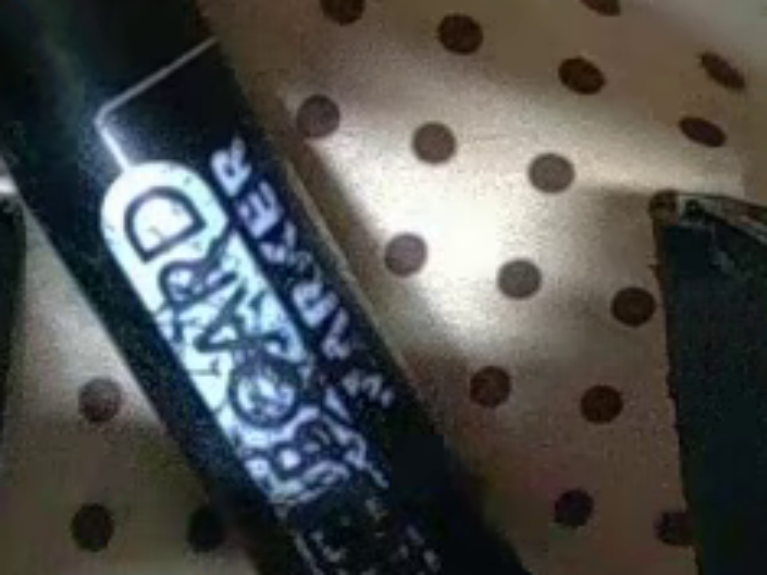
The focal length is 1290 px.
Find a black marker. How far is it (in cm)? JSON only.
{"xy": [50, 4], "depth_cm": 9.1}
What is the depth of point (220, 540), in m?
0.11
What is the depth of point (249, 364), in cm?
9.3
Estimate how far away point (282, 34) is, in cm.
10.8
